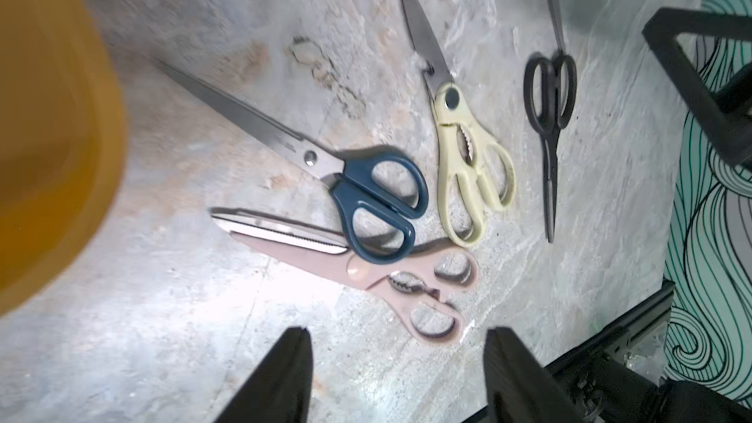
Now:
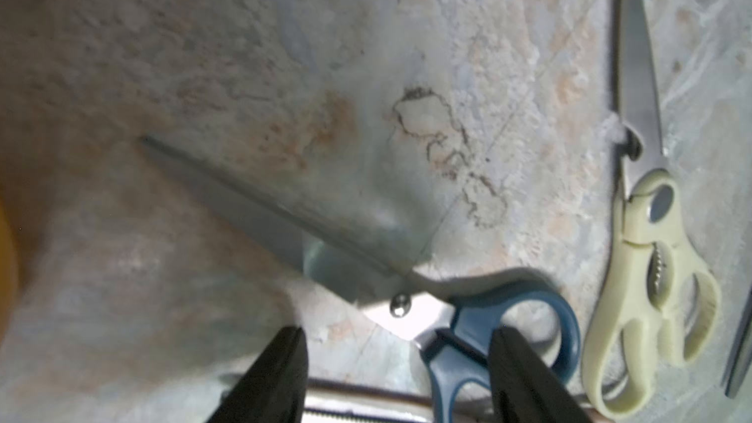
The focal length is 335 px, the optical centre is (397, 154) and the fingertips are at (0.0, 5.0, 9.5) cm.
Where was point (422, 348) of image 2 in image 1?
[328, 187]
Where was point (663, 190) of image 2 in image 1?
[450, 90]
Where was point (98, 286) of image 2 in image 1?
[136, 147]
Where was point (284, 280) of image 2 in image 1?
[240, 147]
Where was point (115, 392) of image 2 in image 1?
[148, 216]
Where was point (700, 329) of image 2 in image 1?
[509, 187]
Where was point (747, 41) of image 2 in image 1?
[485, 11]
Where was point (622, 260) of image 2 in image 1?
[442, 137]
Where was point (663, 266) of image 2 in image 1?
[470, 142]
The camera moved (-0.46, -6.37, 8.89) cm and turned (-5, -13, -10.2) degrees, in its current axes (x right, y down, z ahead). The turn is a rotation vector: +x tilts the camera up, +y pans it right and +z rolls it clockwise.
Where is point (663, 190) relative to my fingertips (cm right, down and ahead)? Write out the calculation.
Same point in image 1: (450, 90)
Lens distortion: small, but non-square pixels can throw off triangulation
Depth by eye ≈ 13.2 cm
Right of the camera = (x − centre x) × depth / focal length = (663 − 397) × 13.2 / 335 = 10.5 cm
Down from the camera = (y − centre y) × depth / focal length = (190 − 154) × 13.2 / 335 = 1.4 cm
Offset = (right, down, depth) − fingertips = (10.5, 1.4, 13.2) − (0.0, 5.0, 9.5) = (10.5, -3.6, 3.7) cm
Would the fingertips close on that exact spot? no
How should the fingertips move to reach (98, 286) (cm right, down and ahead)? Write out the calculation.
Same point in image 1: (136, 147)
Lens distortion: small
With the camera's turn undone = (136, 147) rotated by (5, 13, 10.2) degrees = (246, 86)
Shift in y = 86 − 286 = -200 px
Pixels from centre = 86 − 154 = -68 px
Depth = (focal length × move down − pixels from centre × move ahead) / shift = (335 × (-6.37) − (-68) × 8.89) / (-200) = (-2133.95 − (-604.52)) / (-200) = -1529.43 / (-200) = 7.6 cm
Right of the camera ≈ -6.8 cm
Down from the camera ≈ 2.8 cm
Offset = (right, down, depth) − fingertips = (-6.8, 2.8, 7.6) − (0.0, 5.0, 9.5) = (-6.8, -2.2, -1.9) cm
Would the fingertips close on that exact spot? no
